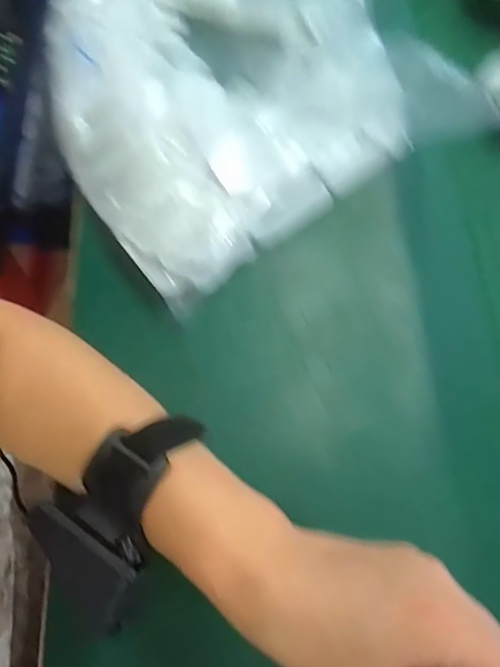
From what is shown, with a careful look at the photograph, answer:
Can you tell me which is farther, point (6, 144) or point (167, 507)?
point (6, 144)

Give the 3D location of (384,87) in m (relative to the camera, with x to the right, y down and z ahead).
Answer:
(0.096, -0.181, 0.397)

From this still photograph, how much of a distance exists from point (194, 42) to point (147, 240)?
0.643 feet

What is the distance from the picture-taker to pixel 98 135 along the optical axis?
0.36m

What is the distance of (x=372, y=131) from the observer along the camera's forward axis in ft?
1.36

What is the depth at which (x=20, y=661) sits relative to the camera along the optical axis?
357mm

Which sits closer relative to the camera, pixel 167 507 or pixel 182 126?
pixel 167 507

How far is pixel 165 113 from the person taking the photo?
363 millimetres

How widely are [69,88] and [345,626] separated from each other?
1.192 feet

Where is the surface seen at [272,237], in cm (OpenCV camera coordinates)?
(1.4, -6.9, 38.2)

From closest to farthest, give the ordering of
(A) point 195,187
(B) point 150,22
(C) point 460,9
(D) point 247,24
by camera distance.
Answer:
(A) point 195,187
(B) point 150,22
(D) point 247,24
(C) point 460,9

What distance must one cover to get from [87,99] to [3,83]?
322 millimetres

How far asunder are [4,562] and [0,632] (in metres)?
0.04

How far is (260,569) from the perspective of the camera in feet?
0.74

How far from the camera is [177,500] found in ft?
0.78

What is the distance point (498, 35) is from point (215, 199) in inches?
15.05

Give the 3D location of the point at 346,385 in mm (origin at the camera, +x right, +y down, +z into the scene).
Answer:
(66, 36, 390)

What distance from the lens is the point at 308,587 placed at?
0.22 meters

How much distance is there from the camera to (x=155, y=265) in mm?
360

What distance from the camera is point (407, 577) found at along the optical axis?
22.9 cm

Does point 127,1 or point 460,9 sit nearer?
point 127,1

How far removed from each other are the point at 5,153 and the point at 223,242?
33.4cm

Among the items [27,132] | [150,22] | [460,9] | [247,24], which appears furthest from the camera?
[27,132]
